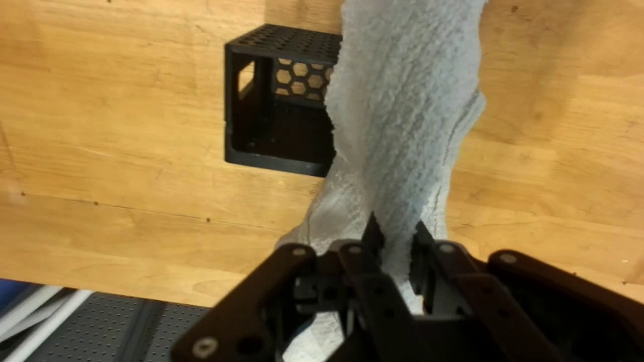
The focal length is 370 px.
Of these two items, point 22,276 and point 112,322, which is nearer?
point 22,276

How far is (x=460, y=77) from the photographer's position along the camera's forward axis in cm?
13.2

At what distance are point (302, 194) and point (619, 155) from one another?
1.086 ft

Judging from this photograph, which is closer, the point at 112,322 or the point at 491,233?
the point at 491,233

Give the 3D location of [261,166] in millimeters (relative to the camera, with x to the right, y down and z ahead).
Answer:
(-42, -12, 250)

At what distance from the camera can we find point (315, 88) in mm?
354

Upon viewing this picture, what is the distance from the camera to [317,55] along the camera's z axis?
234 millimetres

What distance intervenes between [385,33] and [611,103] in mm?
336

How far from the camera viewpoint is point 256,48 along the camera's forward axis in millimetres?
221

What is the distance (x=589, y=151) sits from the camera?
37.7cm

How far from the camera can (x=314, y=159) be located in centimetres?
24.8

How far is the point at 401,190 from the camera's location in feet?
0.460

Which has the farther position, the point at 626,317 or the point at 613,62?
the point at 613,62

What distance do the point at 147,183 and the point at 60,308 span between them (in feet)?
2.501

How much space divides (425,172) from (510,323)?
0.212ft

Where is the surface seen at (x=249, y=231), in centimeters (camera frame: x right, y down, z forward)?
(-9.0, 5.9, 44.9)

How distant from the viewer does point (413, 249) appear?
0.149 metres
